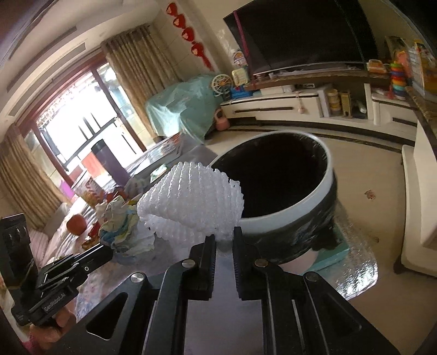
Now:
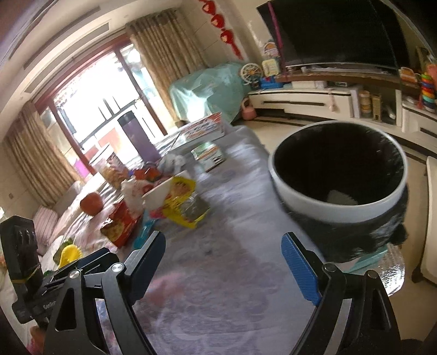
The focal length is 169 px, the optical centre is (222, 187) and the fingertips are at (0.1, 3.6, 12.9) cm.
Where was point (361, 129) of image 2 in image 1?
[295, 137]
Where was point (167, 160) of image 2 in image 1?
[131, 184]
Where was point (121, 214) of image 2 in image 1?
[97, 232]
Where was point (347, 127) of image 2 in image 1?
[282, 137]
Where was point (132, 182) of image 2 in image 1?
[103, 205]
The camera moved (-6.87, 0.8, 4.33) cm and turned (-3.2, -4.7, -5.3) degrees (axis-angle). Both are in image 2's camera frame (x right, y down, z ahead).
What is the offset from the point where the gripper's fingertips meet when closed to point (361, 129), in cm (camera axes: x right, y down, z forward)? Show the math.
Same point in image 1: (295, 137)
Lens distortion: too large to triangulate
Depth ≈ 17.6 cm
Right of the camera ≈ 20.8 cm
Down from the camera ≈ -8.7 cm
Offset = (right, down, depth) − fingertips = (20.8, -8.7, 17.6) − (0.1, 3.6, 12.9) = (20.7, -12.3, 4.7) cm
Is that point where the fingertips would close? no
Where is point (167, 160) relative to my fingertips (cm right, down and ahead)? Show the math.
Same point in image 1: (131, 184)
Lens distortion: too large to triangulate
Depth ≈ 32.5 cm
Right of the camera ≈ -11.0 cm
Down from the camera ≈ -5.4 cm
Offset = (right, down, depth) − fingertips = (-11.0, -5.4, 32.5) − (0.1, 3.6, 12.9) = (-11.1, -9.0, 19.6) cm
Is that point where the fingertips would close? no
